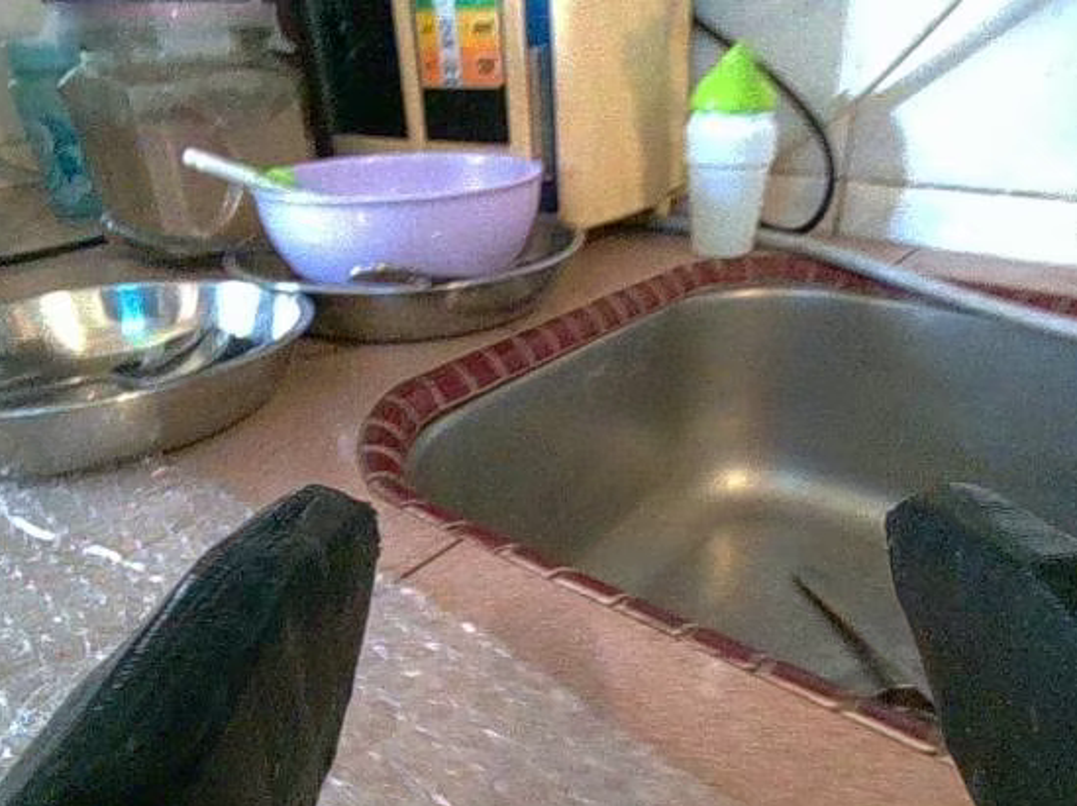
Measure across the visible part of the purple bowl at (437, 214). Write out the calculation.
Actual span ≈ 12.6 cm
Edges: (263, 223), (535, 209)
Span in the image = sqrt((535 - 263)^2 + (223 - 209)^2) = 272 px
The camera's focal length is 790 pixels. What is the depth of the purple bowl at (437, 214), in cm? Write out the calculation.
Distance = focal length * actual span / span in the image = 790 * 12.6 / 272 = 36.6 cm
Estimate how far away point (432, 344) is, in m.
0.357
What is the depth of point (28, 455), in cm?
24.2
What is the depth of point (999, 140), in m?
0.448
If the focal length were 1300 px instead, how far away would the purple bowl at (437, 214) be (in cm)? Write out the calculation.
Distance = focal length * actual span / span in the image = 1300 * 12.6 / 272 = 60.2 cm
